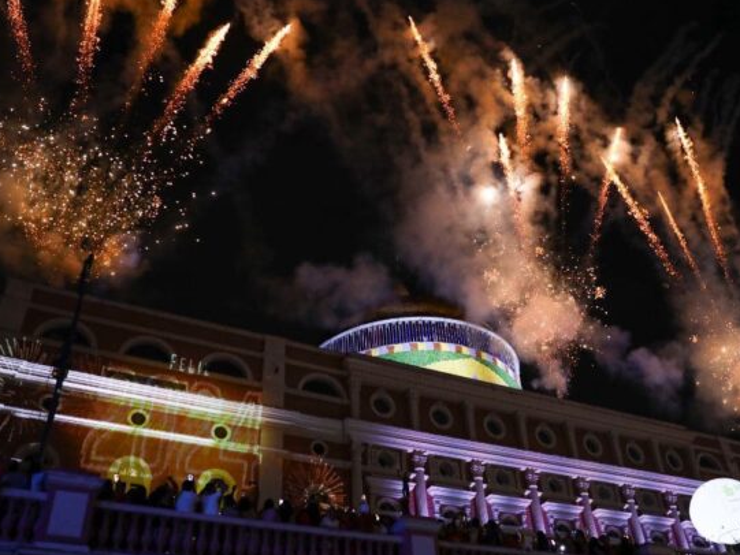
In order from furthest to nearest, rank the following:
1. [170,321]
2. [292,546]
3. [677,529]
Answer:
1. [677,529]
2. [170,321]
3. [292,546]

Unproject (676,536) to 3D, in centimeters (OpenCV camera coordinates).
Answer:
(1382, 1172, 3226)

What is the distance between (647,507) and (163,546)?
88.8ft

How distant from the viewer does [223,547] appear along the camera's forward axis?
38.9 ft

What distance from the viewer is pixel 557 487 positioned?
3068 cm

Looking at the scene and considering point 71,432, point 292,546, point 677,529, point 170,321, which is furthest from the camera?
point 677,529

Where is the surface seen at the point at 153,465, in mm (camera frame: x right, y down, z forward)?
(-6529, 5724, 22711)

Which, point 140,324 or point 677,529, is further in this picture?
point 677,529

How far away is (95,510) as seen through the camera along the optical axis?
1130cm

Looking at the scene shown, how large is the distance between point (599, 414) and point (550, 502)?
5833 millimetres

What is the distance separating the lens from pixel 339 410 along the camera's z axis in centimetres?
2739

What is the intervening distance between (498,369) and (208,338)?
15.5m

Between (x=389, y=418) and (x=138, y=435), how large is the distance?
31.2 ft

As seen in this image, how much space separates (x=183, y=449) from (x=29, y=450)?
4.37 m

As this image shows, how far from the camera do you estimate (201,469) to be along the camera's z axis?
23.3 metres

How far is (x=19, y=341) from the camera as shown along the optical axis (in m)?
22.6

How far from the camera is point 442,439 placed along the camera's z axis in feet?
93.1

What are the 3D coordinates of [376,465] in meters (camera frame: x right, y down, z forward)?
(0.26, 6.84, 26.65)

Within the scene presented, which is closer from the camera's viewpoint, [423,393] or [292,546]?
[292,546]

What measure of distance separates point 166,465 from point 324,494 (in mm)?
5397

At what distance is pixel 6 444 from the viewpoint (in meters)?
20.8

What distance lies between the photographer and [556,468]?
101 feet

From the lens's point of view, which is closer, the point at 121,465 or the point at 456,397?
the point at 121,465
